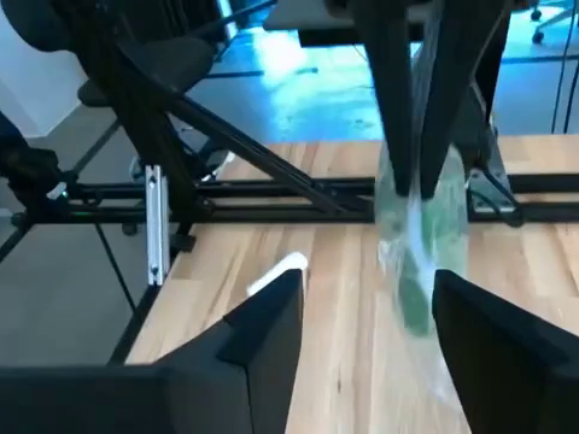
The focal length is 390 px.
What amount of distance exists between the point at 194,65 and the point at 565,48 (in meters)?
2.287

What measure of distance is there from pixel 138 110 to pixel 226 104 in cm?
211.6

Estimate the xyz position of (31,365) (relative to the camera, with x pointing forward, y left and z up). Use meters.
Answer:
(1.354, 0.825, -0.483)

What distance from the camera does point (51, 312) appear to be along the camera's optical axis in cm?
149.9

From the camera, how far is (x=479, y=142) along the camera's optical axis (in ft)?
1.260

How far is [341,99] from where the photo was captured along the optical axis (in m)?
2.257

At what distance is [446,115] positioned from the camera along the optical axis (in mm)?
107

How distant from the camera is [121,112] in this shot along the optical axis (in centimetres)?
46.4

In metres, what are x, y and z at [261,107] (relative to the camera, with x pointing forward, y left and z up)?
(2.361, 0.160, 0.651)

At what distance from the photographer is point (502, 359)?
6.6cm

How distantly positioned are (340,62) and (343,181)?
2.287 meters

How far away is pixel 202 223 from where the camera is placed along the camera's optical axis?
586 mm

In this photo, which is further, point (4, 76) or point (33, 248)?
point (4, 76)

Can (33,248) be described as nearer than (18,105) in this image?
Yes

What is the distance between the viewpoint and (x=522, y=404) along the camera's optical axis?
6.0 centimetres

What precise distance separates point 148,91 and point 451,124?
398 millimetres

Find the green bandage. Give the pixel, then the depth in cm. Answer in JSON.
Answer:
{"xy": [426, 258], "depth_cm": 12.6}

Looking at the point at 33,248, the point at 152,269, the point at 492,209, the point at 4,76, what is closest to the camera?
the point at 492,209
